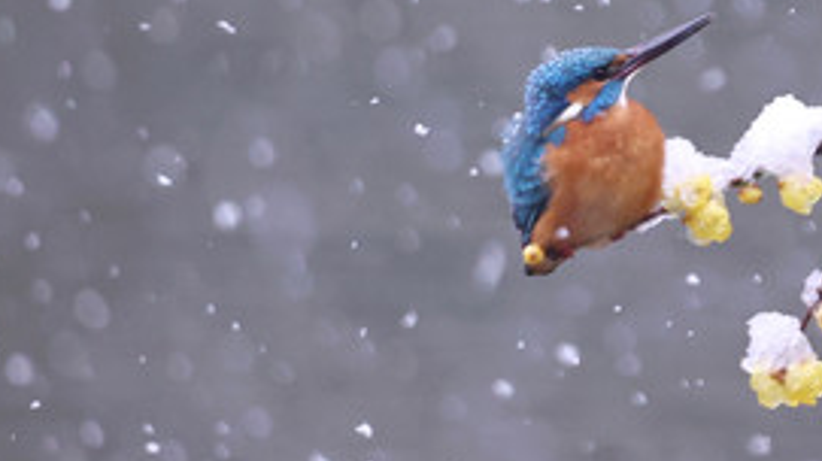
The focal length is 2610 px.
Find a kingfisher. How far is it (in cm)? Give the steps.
Position in the image: (583, 150)
Edges: (535, 271), (693, 19)
Span in the image = √((693 − 535)² + (271 − 19)²) = 297 px
True span ≈ 11.7 cm
Depth = focal length × true span ÷ span in the image = 2610 × 11.7 ÷ 297 = 102.8 cm
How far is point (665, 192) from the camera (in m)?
1.011
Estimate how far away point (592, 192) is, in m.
1.013
